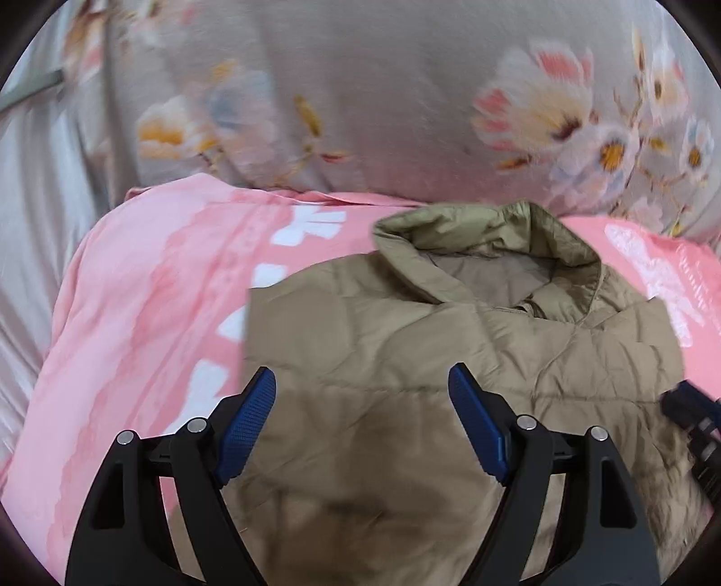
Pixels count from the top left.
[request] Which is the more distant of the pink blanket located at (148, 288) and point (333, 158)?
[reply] Point (333, 158) is the farther one.
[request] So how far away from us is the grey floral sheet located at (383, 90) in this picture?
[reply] 27.5 cm or so.
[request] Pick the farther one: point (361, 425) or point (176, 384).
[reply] Point (176, 384) sits farther back.
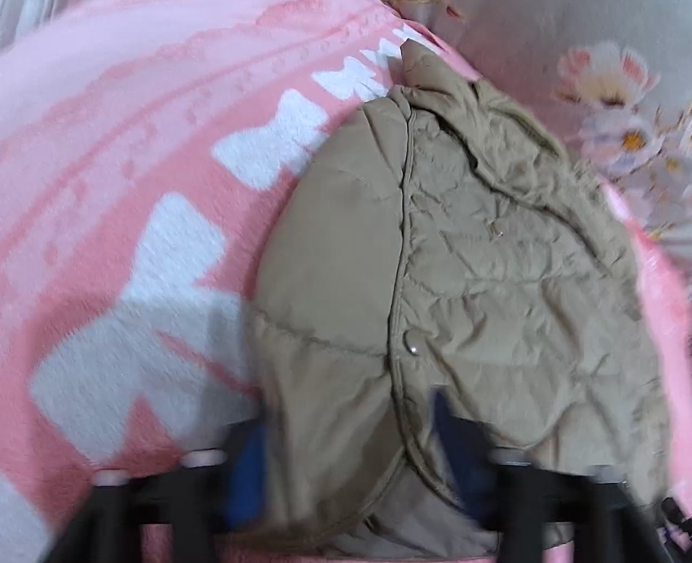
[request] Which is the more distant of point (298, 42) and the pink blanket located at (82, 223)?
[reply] Point (298, 42) is the farther one.
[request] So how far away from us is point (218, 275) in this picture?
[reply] 14.1 cm or so.
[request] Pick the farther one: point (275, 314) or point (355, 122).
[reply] Point (355, 122) sits farther back.
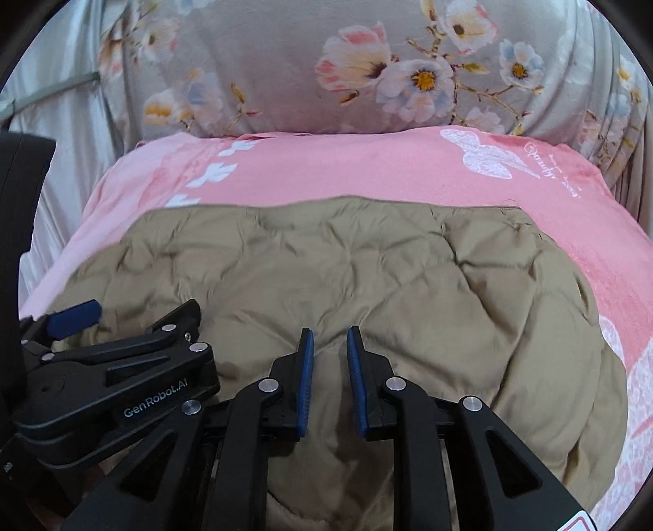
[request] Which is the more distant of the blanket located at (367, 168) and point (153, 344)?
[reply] The blanket located at (367, 168) is the farther one.
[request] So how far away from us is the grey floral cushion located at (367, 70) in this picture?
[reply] 44.1 cm or so.
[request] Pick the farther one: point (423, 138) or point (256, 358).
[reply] Point (423, 138) sits farther back.
